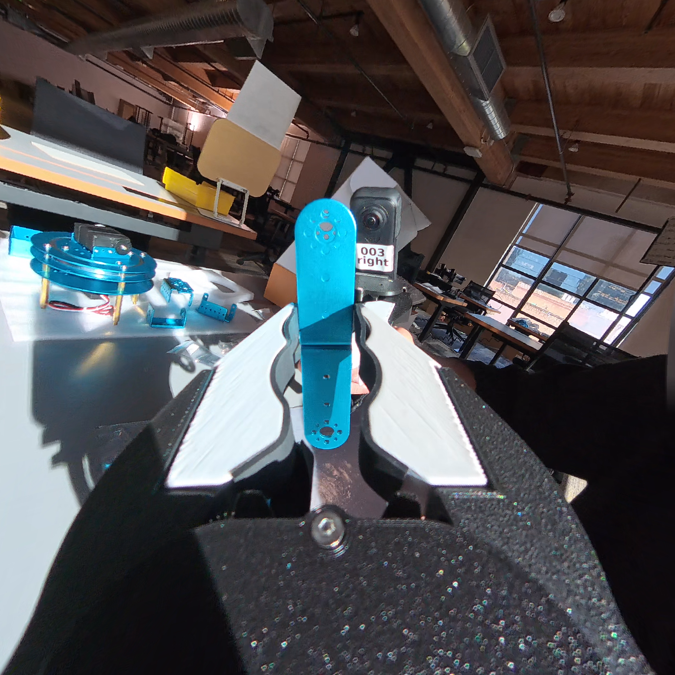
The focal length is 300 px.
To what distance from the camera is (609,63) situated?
2731 millimetres

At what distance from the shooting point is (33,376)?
0.259 m

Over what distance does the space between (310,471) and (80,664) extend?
10.90 inches

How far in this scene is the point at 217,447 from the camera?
69 mm

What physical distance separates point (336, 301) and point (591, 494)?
0.363 meters

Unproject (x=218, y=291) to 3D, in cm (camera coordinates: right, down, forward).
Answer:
(-24.3, -9.4, 59.9)

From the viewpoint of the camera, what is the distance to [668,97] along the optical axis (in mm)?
3088

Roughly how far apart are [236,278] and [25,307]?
17.33 inches

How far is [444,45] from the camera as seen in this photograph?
277.5 centimetres

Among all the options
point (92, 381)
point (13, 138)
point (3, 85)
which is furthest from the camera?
point (3, 85)

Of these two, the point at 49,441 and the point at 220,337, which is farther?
the point at 220,337

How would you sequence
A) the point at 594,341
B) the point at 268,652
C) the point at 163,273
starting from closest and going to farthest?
the point at 268,652
the point at 163,273
the point at 594,341

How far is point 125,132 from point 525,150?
221.32 inches

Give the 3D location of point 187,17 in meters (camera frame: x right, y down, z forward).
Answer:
(-2.069, -4.393, 4.007)

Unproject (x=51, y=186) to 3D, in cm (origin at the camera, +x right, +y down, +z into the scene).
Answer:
(-95.0, -49.9, 96.3)

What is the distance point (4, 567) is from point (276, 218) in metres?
4.573

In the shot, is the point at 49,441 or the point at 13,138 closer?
the point at 49,441

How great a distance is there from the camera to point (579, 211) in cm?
495.7

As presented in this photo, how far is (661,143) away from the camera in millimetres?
3252

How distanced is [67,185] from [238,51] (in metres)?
4.612

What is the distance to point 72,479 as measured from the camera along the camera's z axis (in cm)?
20.4

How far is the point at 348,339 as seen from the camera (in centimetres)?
14.0
